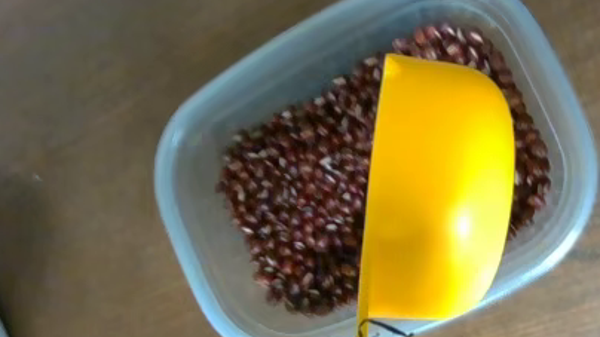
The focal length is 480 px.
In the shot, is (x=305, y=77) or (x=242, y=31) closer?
(x=305, y=77)

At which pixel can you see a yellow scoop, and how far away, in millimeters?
(438, 207), 108 millimeters

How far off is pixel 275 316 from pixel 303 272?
0.077 ft

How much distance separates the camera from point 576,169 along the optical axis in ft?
0.486

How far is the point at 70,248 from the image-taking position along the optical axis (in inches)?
12.78

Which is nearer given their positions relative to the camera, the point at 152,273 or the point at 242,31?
the point at 242,31

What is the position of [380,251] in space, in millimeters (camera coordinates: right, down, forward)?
(19, 19, 111)

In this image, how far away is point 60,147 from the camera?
32.7 centimetres

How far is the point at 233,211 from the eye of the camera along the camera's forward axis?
225mm

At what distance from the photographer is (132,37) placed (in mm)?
305

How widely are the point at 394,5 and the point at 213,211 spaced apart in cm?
11.5

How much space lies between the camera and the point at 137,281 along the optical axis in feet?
0.999

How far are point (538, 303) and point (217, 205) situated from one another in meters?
0.158

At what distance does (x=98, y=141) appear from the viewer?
315mm

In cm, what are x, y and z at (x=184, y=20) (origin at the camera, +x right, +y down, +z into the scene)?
(-6.4, -8.4, 29.2)

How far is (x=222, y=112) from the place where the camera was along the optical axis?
0.666 feet

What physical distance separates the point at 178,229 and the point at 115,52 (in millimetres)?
154

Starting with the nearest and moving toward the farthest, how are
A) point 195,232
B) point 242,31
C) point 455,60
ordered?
1. point 455,60
2. point 195,232
3. point 242,31
